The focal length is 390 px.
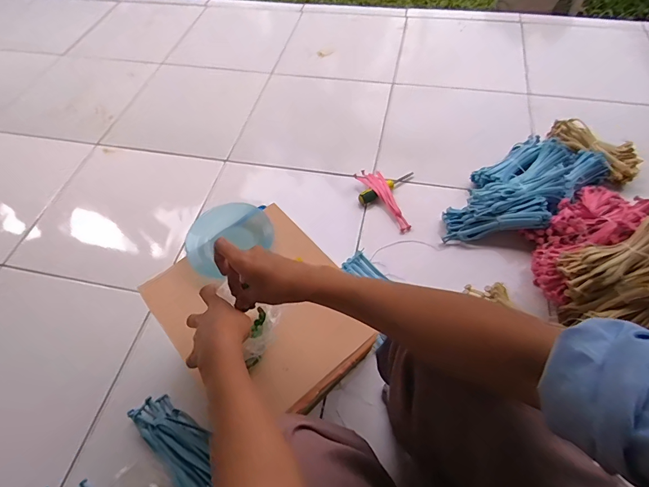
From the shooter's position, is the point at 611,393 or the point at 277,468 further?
the point at 277,468

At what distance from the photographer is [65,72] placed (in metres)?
1.179

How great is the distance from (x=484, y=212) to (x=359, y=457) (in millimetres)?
590

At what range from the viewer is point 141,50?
1.482 metres

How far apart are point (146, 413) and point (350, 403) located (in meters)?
0.350

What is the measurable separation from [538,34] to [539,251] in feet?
3.116

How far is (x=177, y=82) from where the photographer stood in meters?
1.261

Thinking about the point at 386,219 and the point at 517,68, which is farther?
the point at 517,68

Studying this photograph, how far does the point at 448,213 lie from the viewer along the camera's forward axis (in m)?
0.844

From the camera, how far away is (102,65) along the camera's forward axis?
1.226 meters

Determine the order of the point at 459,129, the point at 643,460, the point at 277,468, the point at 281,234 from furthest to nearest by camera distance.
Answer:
the point at 459,129 → the point at 281,234 → the point at 277,468 → the point at 643,460

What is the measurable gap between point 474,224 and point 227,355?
2.064 ft

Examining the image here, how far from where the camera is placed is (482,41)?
1.235 metres

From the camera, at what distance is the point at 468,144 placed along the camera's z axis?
1.169 meters

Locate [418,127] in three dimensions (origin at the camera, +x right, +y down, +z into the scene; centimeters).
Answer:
(30.7, -37.8, 123.2)

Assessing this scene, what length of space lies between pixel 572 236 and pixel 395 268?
0.344 metres

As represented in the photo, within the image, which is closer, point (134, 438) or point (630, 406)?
point (630, 406)

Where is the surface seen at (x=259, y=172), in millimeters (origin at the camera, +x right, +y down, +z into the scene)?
(-169, -188, 1012)

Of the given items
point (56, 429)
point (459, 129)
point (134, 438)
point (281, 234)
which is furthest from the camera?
point (459, 129)

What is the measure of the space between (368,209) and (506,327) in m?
0.644

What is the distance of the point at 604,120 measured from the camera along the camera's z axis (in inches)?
41.60

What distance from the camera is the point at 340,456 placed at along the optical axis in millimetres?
349

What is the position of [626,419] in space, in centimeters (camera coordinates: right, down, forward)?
(16.7, 9.7, 21.5)
